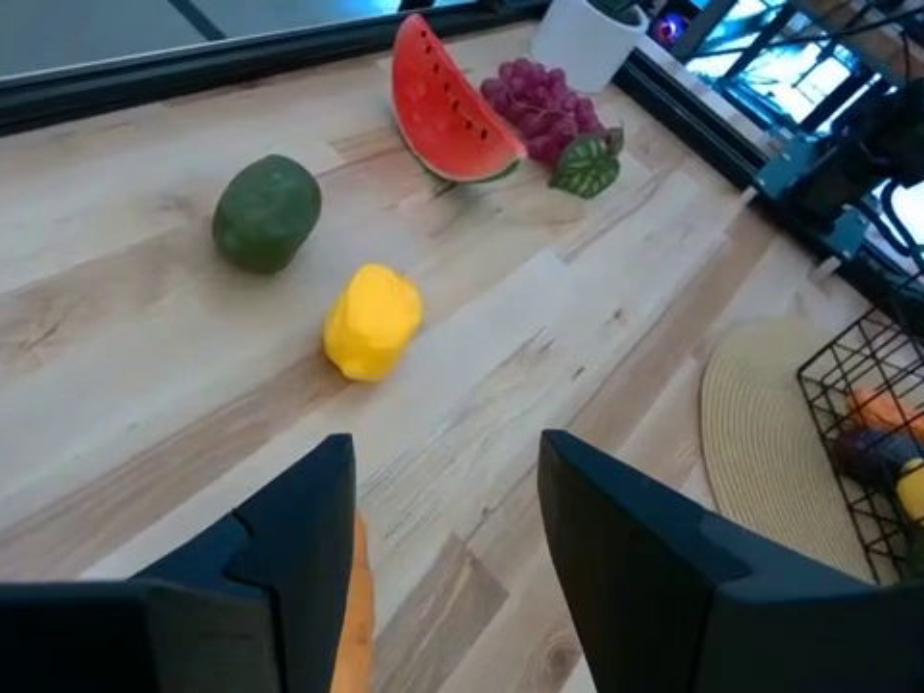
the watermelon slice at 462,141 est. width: 6.2 centimetres
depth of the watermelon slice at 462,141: 43.7 centimetres
